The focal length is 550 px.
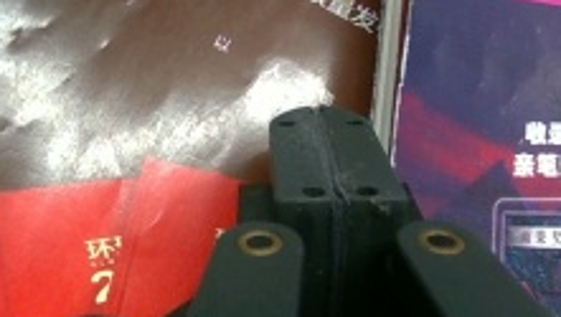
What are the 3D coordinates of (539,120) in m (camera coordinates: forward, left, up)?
(0.108, -0.050, 0.008)

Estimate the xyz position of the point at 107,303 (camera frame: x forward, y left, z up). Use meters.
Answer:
(0.102, 0.032, -0.026)

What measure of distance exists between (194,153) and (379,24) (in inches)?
1.85

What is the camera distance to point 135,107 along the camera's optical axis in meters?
0.111

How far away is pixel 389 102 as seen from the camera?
10.2 centimetres

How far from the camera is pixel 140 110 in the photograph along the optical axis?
0.111m

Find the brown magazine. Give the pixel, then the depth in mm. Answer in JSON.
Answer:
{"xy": [90, 51], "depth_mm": 111}

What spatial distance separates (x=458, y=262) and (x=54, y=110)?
0.262 ft

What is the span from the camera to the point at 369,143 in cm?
9.0

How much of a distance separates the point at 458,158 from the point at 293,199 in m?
0.040

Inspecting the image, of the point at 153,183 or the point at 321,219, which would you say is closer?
the point at 321,219

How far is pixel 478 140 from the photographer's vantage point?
0.341 feet

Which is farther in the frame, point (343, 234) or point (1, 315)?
point (1, 315)

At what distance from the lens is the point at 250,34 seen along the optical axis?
119 mm

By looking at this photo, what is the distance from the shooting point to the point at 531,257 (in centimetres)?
9.9

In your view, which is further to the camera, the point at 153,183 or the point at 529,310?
the point at 153,183

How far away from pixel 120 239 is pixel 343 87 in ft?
0.174

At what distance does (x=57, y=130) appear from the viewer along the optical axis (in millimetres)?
107
